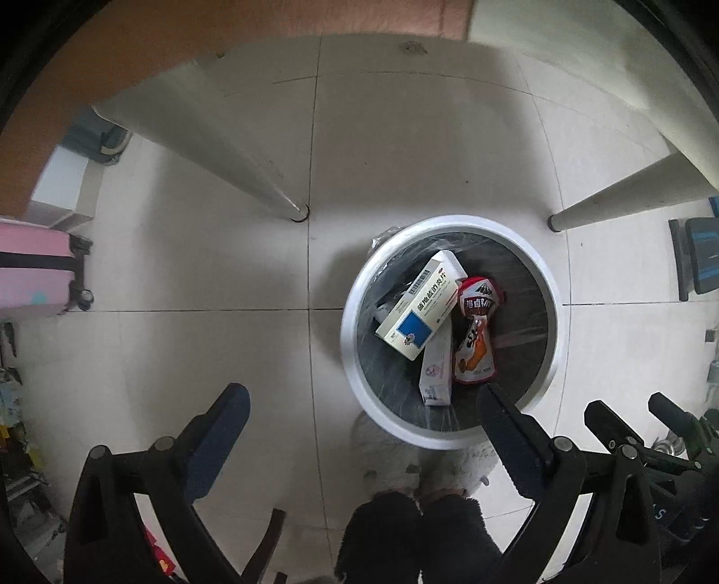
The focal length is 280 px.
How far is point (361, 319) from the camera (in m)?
0.285
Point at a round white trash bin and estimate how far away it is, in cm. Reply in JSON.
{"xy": [355, 360], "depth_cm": 26.4}
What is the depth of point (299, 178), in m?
0.517
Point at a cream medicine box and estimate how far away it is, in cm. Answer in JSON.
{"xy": [420, 306], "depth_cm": 32.7}
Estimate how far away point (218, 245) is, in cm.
52.6
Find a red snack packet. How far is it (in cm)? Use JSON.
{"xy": [477, 333], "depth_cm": 36.9}
